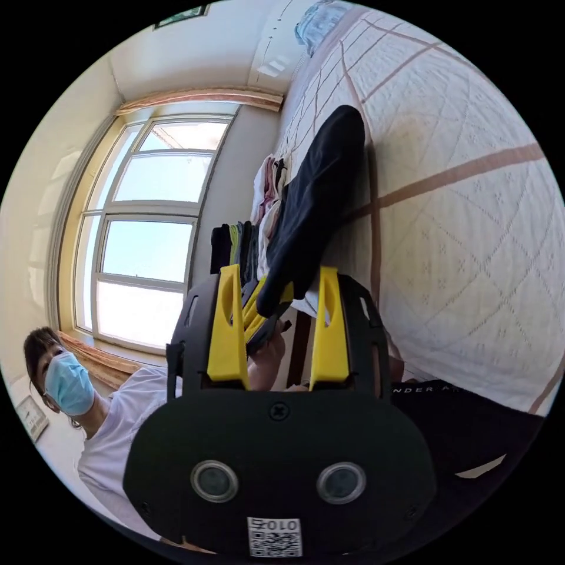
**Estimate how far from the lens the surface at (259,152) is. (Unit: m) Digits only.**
1.23

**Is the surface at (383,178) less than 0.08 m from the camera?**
No.

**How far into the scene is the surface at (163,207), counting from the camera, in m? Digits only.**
1.25

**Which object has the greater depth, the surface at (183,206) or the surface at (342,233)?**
surface at (183,206)

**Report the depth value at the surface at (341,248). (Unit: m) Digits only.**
0.19

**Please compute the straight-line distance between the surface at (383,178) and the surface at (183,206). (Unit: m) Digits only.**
1.71

